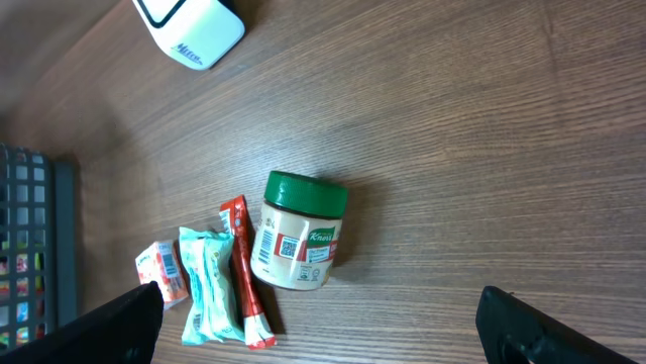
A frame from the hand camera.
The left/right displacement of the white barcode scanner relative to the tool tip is 132 mm to the left.
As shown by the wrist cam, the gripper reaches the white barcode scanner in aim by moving up.
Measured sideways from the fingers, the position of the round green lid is 14 mm to the left.
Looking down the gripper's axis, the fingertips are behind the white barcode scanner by 304 mm.
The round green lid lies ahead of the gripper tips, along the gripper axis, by 142 mm.
